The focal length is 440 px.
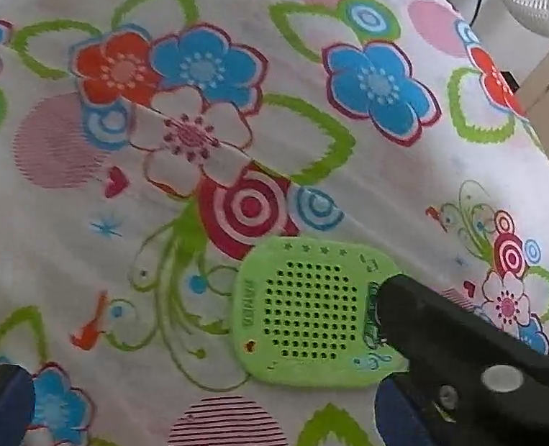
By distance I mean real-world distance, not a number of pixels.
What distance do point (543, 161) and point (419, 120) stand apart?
111mm

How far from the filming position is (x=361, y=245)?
0.743ft

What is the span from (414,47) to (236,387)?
261 millimetres

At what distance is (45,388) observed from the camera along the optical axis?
0.179 m

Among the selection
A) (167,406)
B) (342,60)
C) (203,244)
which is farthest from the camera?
(342,60)

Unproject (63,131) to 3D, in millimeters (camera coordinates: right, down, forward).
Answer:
(-119, -54, 228)

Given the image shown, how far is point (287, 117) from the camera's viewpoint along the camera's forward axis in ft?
0.836

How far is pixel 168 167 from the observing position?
231 mm

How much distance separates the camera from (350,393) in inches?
8.08

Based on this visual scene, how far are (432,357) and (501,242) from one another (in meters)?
0.204

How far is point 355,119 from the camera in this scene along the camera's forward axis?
263mm

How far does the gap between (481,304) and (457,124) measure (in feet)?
0.396

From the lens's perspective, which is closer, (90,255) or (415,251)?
(90,255)

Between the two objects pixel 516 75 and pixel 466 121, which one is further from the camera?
pixel 516 75

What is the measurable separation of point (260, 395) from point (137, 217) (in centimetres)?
10.8

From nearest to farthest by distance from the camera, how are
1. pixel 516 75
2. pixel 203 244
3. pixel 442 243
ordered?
1. pixel 203 244
2. pixel 442 243
3. pixel 516 75

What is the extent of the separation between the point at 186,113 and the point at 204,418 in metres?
0.165

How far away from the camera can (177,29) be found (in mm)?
268

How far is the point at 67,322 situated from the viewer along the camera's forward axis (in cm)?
19.3

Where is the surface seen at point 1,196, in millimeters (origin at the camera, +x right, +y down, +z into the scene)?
(-148, -17, 208)

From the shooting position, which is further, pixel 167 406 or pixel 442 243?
pixel 442 243

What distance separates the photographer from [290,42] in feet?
0.913

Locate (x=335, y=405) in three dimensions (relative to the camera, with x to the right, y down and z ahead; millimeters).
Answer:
(32, 88, 202)
